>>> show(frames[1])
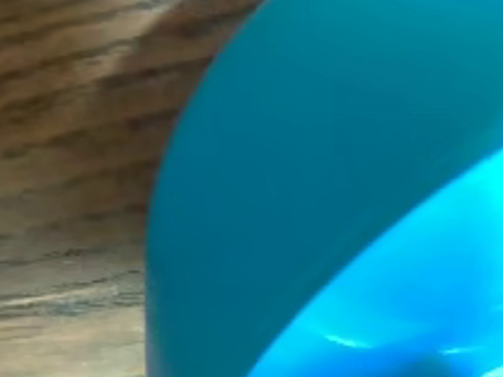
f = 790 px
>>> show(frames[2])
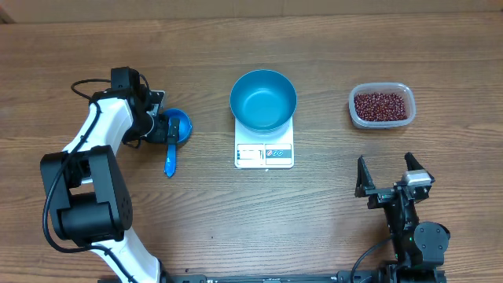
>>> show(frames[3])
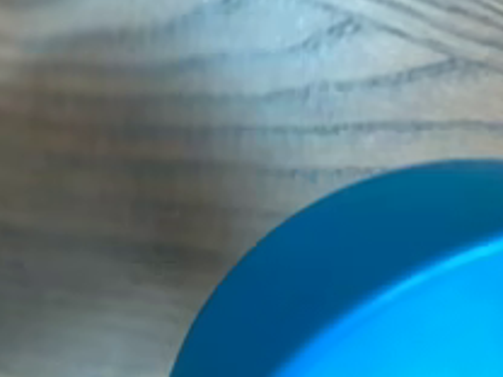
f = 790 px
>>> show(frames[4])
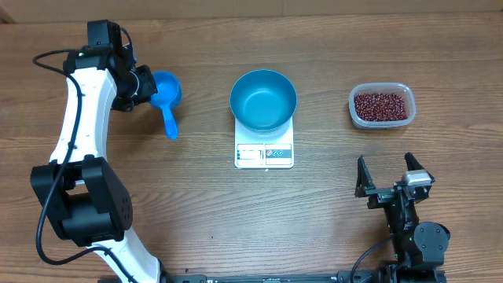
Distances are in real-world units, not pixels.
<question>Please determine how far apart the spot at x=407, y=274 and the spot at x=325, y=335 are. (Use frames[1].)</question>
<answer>1.4 centimeters.</answer>
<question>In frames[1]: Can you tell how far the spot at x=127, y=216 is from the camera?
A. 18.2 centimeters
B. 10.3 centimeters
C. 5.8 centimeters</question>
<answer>B</answer>
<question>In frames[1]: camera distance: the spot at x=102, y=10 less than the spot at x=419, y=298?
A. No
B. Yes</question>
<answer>B</answer>
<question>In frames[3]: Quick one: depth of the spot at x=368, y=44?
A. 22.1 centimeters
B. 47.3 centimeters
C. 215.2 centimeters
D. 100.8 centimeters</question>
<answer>A</answer>
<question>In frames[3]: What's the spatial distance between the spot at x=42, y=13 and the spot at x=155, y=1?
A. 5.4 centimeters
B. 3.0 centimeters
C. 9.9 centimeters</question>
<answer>B</answer>
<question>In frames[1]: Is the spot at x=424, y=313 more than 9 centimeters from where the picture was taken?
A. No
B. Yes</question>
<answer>B</answer>
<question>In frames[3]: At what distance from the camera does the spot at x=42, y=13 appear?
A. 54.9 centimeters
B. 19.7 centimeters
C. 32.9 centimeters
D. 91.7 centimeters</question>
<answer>B</answer>
